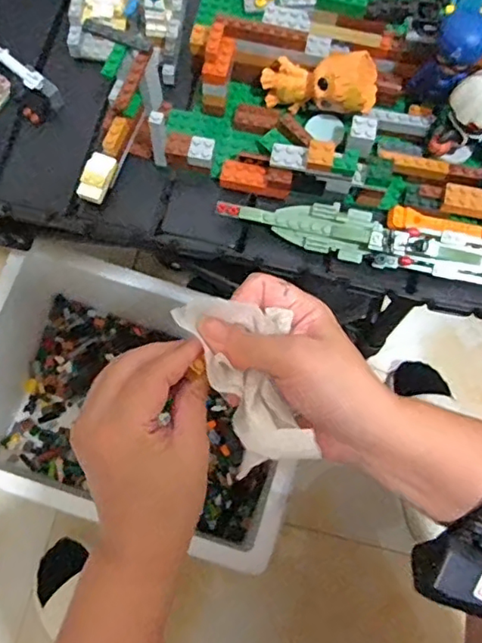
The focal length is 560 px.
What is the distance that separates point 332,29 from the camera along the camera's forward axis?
15.56 inches

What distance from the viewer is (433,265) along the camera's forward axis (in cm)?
38.4

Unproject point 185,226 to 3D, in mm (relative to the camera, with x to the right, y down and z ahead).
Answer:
(-40, -67, 412)

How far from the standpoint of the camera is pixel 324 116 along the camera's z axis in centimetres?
40.8

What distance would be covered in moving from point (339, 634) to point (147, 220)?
655 mm

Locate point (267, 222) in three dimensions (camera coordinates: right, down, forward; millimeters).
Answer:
(18, -65, 382)

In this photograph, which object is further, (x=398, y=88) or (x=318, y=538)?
(x=318, y=538)

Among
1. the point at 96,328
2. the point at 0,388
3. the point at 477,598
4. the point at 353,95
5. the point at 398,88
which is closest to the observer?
the point at 477,598

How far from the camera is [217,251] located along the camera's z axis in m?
0.394

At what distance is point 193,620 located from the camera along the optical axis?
75.2 centimetres

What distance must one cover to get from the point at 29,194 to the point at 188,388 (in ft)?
0.634

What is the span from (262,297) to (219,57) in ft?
0.554

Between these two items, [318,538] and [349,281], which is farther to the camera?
[318,538]

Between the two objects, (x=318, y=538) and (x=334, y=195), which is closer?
(x=334, y=195)

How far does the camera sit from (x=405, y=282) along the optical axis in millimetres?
389

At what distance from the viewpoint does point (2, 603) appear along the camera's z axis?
736mm

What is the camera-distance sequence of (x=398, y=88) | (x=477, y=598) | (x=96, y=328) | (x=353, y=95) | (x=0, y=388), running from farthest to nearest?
(x=96, y=328)
(x=0, y=388)
(x=398, y=88)
(x=353, y=95)
(x=477, y=598)

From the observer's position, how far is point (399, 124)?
0.405m

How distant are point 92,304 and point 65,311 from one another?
40 millimetres

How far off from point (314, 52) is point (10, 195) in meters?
0.232

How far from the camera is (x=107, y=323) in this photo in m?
0.829

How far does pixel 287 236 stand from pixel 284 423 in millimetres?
138

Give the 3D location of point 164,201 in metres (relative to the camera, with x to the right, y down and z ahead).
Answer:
(-0.056, -0.086, 0.416)
